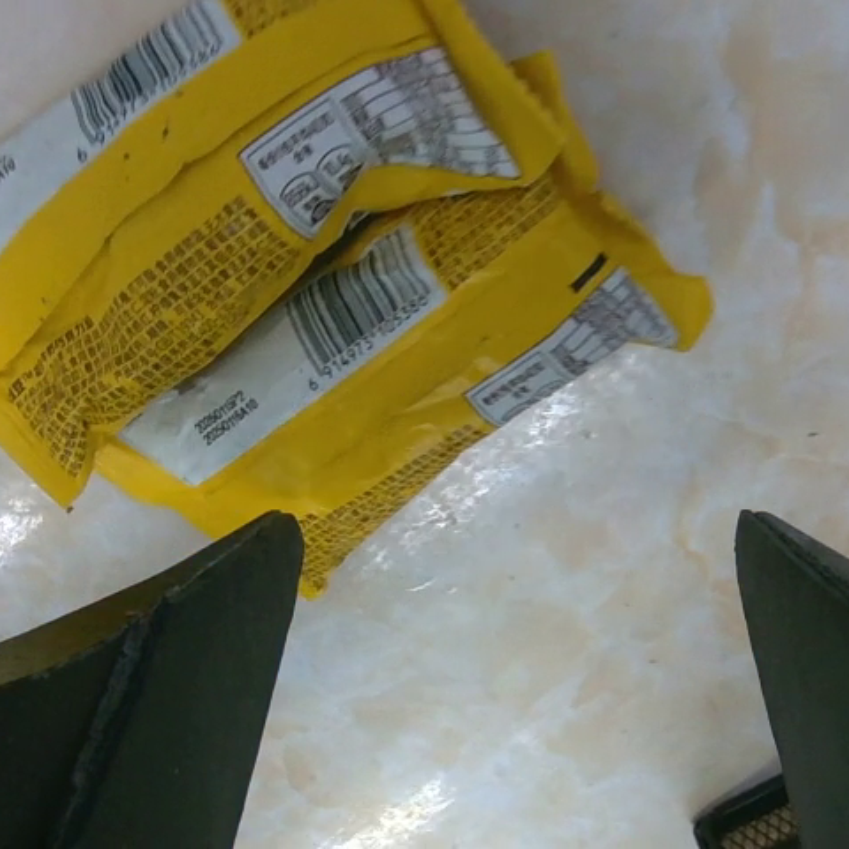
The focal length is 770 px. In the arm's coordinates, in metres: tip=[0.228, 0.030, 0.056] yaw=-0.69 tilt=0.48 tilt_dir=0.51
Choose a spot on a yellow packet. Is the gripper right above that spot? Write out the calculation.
Yellow packet: at (287, 115)
Where the gripper would land: (484, 433)
Error right in the image ≈ -0.035 m
Error up in the image ≈ 0.074 m
Image right, in the arm's axes = (cos(yaw), sin(yaw)) = (cos(-0.69), sin(-0.69)) = (0.771, -0.637)
Image up, in the arm's axes = (-sin(yaw), cos(yaw)) = (0.637, 0.771)
Move = error right × image right + error up × image up = -0.035 × (0.771, -0.637) + 0.074 × (0.637, 0.771) = (0.020, 0.079) m
Target = tip + move = (0.228, 0.030) + (0.020, 0.079) = (0.248, 0.109) m
Distance to move = √(0.020² + 0.079²) = 0.081 m
Lined up (within 0.02 m)? 0.081 ≥ 0.02, so no
